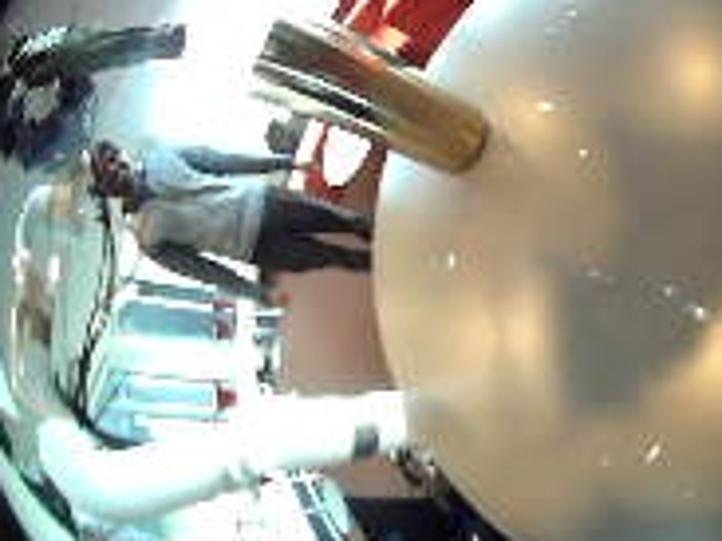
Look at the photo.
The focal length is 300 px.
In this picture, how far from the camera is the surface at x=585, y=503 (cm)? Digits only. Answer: 16.8
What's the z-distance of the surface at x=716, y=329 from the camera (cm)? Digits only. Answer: 9.8
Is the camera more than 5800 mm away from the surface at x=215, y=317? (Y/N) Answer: N
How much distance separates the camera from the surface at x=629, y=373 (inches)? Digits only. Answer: 6.1
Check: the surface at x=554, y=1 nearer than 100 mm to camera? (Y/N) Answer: N
